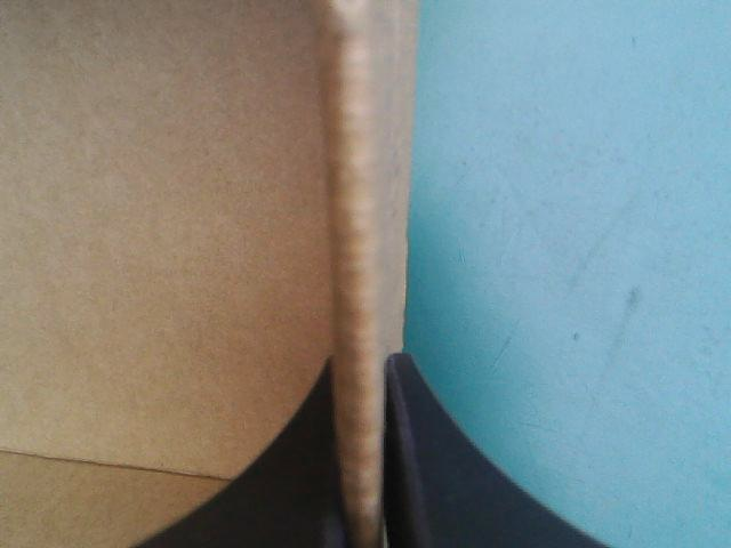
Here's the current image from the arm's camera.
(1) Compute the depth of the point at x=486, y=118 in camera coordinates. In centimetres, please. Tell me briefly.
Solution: Looking through the camera, the point at x=486, y=118 is about 33.9 centimetres away.
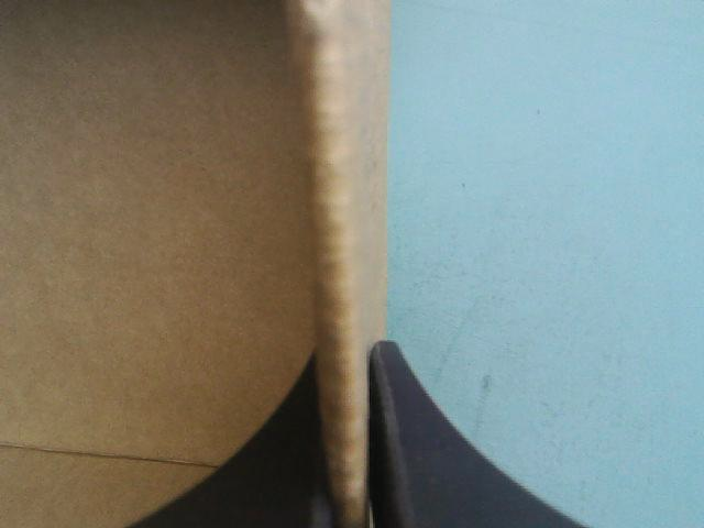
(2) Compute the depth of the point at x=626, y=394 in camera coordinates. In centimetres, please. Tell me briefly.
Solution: Looking through the camera, the point at x=626, y=394 is about 36.2 centimetres away.
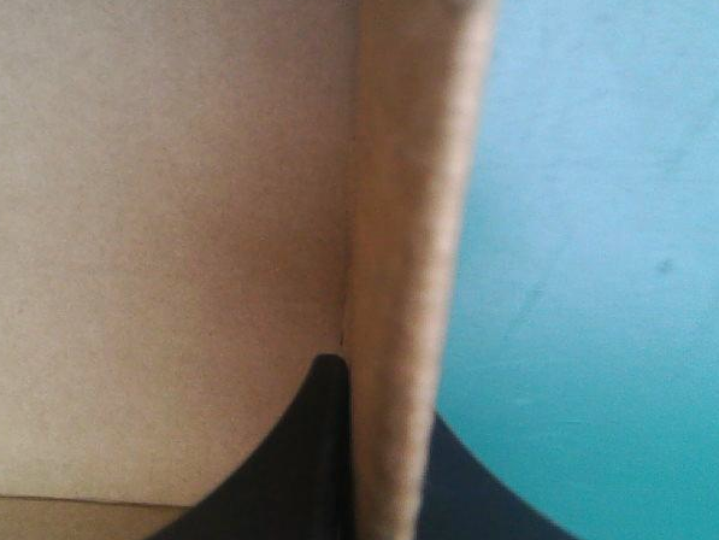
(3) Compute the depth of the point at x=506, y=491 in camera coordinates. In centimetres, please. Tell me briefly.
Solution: Looking through the camera, the point at x=506, y=491 is about 7.7 centimetres away.
